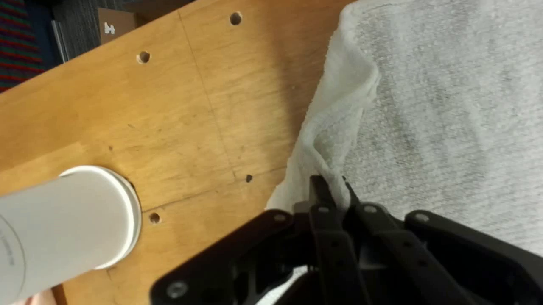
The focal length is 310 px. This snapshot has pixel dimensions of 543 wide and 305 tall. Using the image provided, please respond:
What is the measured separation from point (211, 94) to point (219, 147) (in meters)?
0.042

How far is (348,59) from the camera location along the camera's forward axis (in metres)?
0.187

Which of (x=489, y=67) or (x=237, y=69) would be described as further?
(x=237, y=69)

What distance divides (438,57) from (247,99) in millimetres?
131

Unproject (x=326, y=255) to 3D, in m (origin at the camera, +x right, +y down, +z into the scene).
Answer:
(0.016, 0.030, 0.092)

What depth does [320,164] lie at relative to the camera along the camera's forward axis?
6.38 inches

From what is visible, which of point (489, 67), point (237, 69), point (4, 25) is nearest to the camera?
point (489, 67)

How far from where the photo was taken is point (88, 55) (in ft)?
0.865

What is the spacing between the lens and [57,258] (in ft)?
0.658

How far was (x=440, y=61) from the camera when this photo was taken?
0.638ft

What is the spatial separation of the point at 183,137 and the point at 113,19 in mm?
974

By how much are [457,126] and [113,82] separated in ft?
0.857

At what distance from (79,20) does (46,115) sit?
4.093 feet

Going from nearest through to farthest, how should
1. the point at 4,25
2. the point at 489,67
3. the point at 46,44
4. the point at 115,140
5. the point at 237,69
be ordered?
the point at 489,67 < the point at 237,69 < the point at 115,140 < the point at 4,25 < the point at 46,44

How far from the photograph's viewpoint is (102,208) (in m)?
0.236

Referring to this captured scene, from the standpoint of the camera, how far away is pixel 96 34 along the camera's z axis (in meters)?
1.264

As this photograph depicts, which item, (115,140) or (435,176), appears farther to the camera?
(115,140)

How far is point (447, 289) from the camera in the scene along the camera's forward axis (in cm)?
7.6

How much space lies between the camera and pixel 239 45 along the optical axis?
23.4cm

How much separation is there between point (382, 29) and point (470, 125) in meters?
0.081

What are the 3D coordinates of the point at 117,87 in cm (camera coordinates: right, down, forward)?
(-13.0, -5.6, 26.1)

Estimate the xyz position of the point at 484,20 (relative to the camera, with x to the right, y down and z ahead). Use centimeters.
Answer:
(12.8, -8.1, 18.9)

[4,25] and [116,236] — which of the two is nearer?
[116,236]
